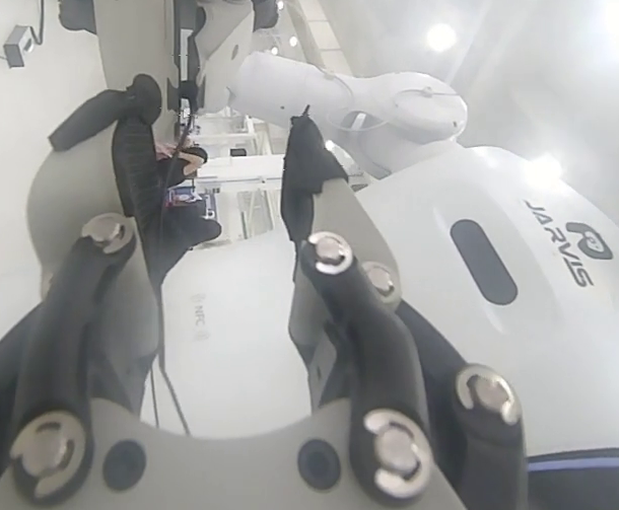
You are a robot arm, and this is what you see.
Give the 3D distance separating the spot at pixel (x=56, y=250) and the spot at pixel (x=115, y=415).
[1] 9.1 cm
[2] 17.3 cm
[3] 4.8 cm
3
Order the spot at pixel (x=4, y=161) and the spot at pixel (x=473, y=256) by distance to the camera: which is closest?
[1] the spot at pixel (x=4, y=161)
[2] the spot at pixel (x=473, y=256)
2
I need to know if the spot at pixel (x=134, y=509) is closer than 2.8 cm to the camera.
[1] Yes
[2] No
2
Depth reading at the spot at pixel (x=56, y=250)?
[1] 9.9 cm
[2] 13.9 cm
1
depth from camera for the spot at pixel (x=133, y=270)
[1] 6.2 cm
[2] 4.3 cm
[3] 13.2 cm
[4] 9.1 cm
4
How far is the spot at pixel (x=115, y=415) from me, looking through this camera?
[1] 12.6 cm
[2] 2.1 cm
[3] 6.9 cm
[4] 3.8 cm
3
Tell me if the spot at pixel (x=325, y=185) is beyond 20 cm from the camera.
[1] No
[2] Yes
1
